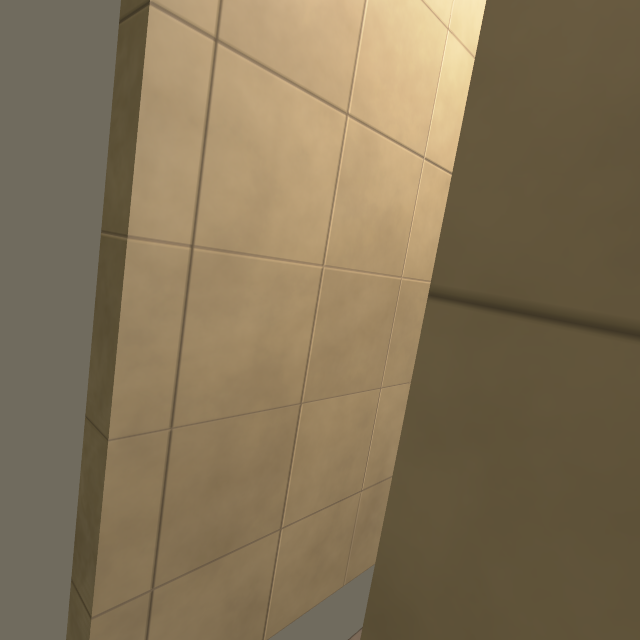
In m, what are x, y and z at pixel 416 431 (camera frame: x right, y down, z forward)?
(0.063, 0.073, 0.275)

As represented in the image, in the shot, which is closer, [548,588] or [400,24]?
[548,588]

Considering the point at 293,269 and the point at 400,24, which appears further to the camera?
the point at 400,24

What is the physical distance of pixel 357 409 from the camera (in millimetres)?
1079

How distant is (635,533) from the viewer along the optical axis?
0.20 m

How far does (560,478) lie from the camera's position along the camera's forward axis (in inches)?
8.57

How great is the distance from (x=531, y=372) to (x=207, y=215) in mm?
559

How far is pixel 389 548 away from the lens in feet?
0.95

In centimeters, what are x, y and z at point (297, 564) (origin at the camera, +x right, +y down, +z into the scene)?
(-5.5, 59.9, 103.5)

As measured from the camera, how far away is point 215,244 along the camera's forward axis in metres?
0.69

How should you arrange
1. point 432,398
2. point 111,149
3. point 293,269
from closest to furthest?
point 432,398, point 111,149, point 293,269

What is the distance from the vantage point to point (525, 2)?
231 mm

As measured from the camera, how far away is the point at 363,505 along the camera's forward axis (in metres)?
1.20

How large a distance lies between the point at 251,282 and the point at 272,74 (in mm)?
344

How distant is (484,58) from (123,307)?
53.4 centimetres

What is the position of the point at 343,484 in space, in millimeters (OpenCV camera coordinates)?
(62, 431, 1106)

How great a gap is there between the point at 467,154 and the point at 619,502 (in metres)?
0.20

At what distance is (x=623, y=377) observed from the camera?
0.20 meters

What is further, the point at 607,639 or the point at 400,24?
the point at 400,24

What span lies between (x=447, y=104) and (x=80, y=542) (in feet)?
4.04

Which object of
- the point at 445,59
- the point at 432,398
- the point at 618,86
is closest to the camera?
the point at 618,86

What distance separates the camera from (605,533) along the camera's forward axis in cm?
20.4

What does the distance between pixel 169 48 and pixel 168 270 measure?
30.1 centimetres
